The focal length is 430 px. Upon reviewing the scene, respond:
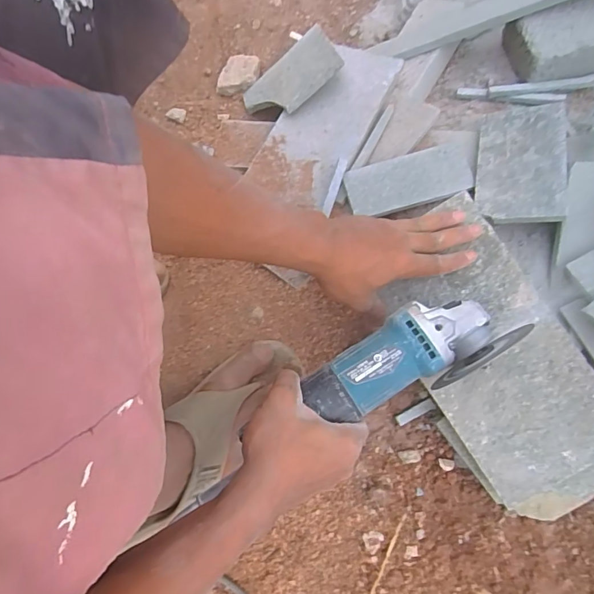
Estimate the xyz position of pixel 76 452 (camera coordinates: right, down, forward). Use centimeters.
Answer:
(-6.7, 4.7, 13.2)

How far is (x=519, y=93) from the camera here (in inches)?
22.84

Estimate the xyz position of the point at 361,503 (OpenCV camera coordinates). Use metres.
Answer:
(0.071, 0.228, 0.481)

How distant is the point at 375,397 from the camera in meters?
0.382

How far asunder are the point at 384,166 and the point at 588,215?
0.773 feet

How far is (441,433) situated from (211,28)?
0.710m

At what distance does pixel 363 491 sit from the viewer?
485 mm

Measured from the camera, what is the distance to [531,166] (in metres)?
0.504

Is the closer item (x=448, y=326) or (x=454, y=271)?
(x=448, y=326)

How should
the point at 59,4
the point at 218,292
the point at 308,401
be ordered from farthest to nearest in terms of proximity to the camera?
the point at 218,292, the point at 308,401, the point at 59,4

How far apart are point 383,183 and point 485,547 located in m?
0.424

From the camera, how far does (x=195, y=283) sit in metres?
0.598

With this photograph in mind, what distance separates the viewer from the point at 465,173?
0.536m

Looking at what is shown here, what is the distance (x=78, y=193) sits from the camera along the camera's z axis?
142 millimetres

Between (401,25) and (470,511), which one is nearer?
(470,511)

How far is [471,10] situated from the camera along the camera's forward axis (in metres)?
0.582

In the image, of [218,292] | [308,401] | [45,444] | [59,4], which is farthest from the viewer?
[218,292]

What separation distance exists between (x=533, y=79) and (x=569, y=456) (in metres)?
0.474

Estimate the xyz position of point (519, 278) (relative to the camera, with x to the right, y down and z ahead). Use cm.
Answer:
(23.3, -1.9, 45.5)

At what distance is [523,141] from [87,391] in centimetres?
55.4

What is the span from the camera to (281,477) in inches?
12.78

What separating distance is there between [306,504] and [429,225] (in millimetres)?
332

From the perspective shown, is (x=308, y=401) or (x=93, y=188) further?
(x=308, y=401)
